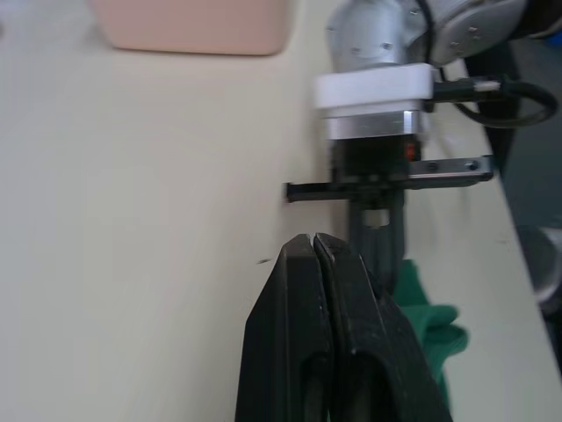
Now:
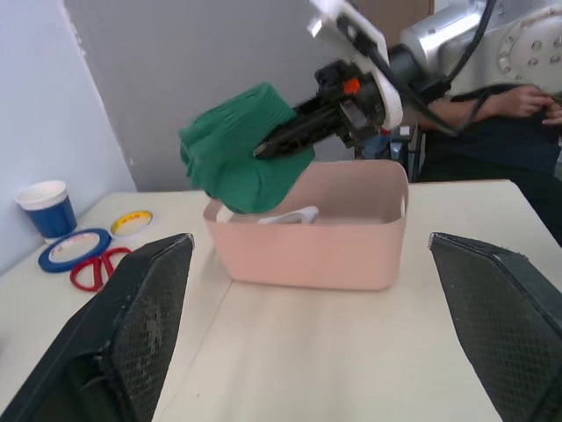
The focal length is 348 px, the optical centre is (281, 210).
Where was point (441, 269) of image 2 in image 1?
on the gripper
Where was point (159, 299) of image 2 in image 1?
on the gripper
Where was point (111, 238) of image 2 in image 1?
out of view
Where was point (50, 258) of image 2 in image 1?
out of view
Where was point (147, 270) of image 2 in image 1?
on the gripper
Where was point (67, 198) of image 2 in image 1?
out of view
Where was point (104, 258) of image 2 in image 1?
out of view
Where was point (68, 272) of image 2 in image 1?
out of view
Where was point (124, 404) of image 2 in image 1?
on the gripper
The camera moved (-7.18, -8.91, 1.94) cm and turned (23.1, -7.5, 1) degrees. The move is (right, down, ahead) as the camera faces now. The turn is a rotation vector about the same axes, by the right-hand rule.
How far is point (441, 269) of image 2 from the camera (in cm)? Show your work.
Match in image 1: it moves with the camera, so can't triangulate
Estimated depth ≈ 9.6 cm
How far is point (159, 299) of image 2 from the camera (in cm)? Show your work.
Match in image 1: it moves with the camera, so can't triangulate
Estimated depth ≈ 7.3 cm
